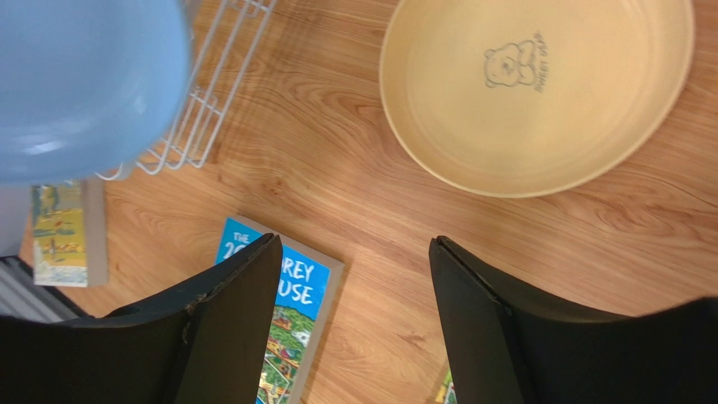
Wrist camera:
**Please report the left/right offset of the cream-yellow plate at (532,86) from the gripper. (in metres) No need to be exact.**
right 0.14

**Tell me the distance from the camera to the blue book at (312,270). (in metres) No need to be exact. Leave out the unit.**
0.32

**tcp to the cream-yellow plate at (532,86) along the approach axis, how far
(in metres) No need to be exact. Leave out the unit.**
0.16

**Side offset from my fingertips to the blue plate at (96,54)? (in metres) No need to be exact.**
left 0.12

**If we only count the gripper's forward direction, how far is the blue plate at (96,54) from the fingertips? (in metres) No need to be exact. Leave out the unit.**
0.07

